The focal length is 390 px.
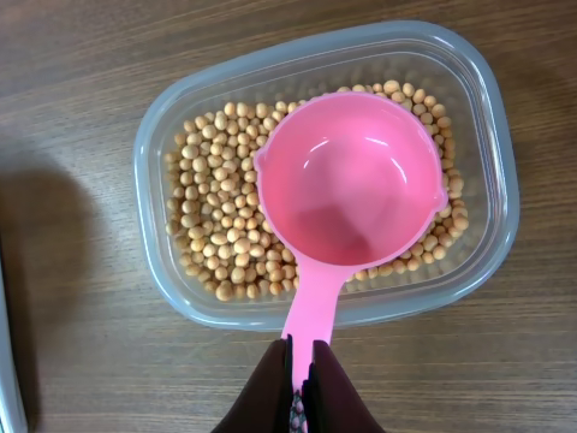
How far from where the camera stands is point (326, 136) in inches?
6.87

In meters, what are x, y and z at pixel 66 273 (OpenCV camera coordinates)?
(-0.157, 0.040, 0.279)

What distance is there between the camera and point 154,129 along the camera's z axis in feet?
0.589

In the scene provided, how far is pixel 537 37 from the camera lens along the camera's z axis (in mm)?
205

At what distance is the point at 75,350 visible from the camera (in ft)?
0.907

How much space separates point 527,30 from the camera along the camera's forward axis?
206mm

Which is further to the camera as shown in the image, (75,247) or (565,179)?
(75,247)

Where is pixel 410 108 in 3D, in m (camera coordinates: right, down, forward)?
(0.060, -0.053, 0.188)

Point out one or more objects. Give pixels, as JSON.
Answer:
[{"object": "clear tub", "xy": [494, 229]}]

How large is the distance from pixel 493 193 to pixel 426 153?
0.030 m

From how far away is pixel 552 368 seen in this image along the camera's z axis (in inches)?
7.95

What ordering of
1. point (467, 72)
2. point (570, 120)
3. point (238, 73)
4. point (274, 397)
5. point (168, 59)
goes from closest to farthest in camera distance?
point (274, 397)
point (467, 72)
point (238, 73)
point (570, 120)
point (168, 59)

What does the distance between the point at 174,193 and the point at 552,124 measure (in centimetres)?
20.0

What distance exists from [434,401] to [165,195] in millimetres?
184

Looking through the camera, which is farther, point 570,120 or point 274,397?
point 570,120

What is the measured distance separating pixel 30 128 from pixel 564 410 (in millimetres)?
384

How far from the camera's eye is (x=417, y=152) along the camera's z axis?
0.157 metres

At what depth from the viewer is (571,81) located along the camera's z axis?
0.659 feet
